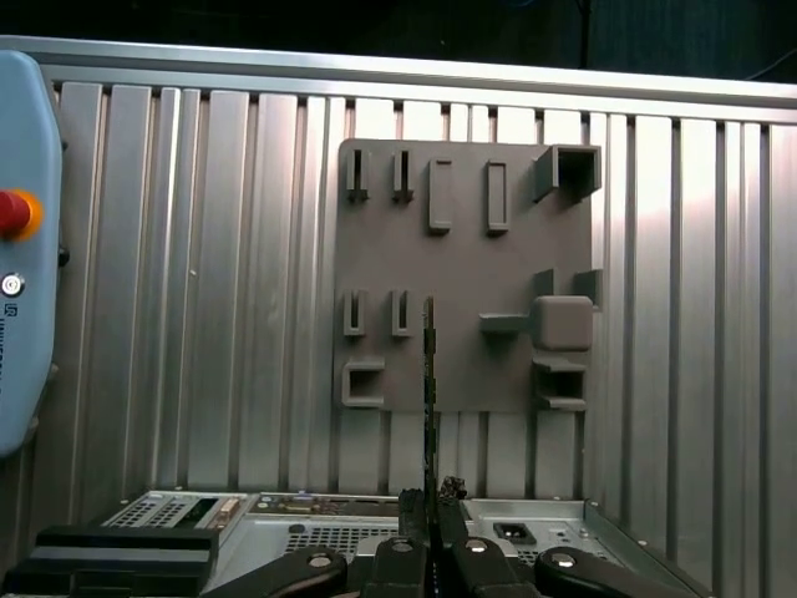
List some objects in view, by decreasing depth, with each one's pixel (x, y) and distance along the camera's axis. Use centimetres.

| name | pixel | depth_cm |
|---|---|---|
| gray plastic fixture board | [498, 236] | 39.7 |
| gray plastic block | [575, 171] | 39.5 |
| gray plastic block | [497, 198] | 39.1 |
| gray plastic block | [441, 201] | 38.8 |
| gray plastic block | [404, 168] | 38.3 |
| gray plastic block | [358, 161] | 37.8 |
| gray plastic block | [558, 383] | 37.8 |
| gray plastic block | [404, 318] | 37.7 |
| gray plastic block | [355, 303] | 37.7 |
| gray plastic block | [588, 284] | 37.4 |
| gray plastic block | [361, 378] | 36.9 |
| gray plastic block | [504, 324] | 32.7 |
| gray plastic block | [557, 323] | 25.7 |
| black plastic part | [64, 561] | 23.9 |
| black plastic part | [401, 566] | 10.1 |
| black plastic part | [481, 568] | 10.0 |

